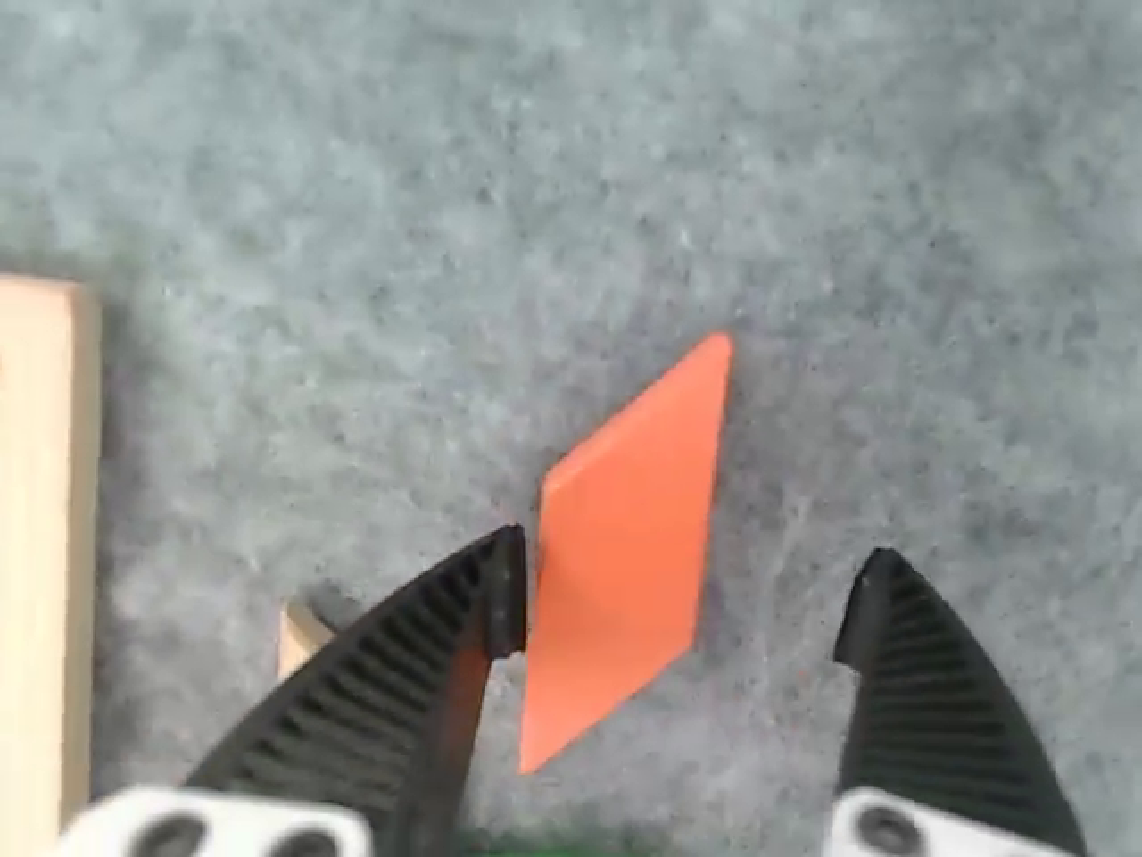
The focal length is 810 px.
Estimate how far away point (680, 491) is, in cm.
11.6
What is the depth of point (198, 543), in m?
0.120
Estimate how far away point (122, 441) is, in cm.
11.7
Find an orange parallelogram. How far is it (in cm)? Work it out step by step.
Pixel: (625, 538)
Opposite edges: (538, 541), (706, 563)
Size in pixels = sqrt((706 - 538)^2 + (563 - 541)^2) = 169 px
True size: about 2.5 cm
Distance from the camera = focal length * true size / size in pixels = 810 * 2.5 / 169 = 12.0 cm
